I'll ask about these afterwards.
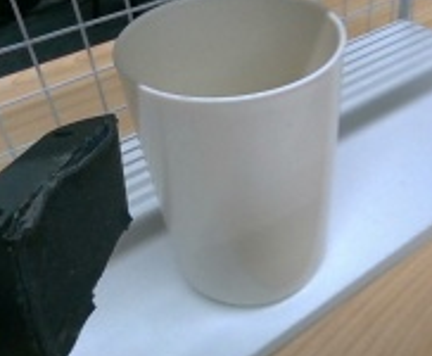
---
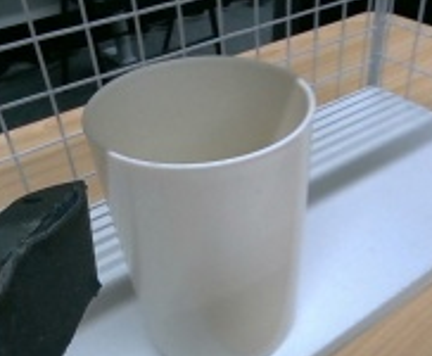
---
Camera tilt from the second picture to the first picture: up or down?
down
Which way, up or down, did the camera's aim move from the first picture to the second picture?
up
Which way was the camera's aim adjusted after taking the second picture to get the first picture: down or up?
down
